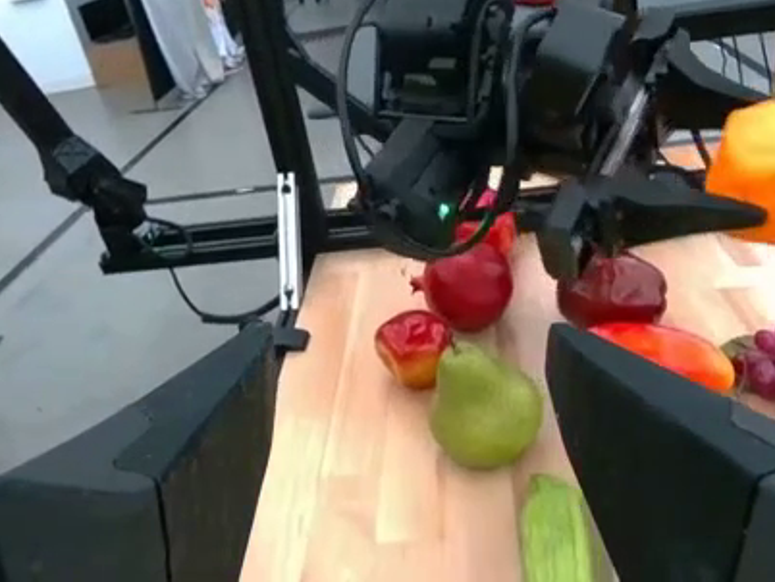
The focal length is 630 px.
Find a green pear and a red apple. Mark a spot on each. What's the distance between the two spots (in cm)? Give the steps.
Green pear: at (488, 397), depth ≈ 41.1 cm
Red apple: at (415, 334), depth ≈ 49.8 cm
Gap across the image ≈ 5.0 cm
Depth gap = 49.8 - 41.1 = 8.7 cm
Distance = sqrt(gap across the image^2 + depth gap^2) = sqrt(5.0^2 + 8.7^2) = 10.0 cm
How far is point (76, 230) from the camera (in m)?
2.988
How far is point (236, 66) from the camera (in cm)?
515.2
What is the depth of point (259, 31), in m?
0.614
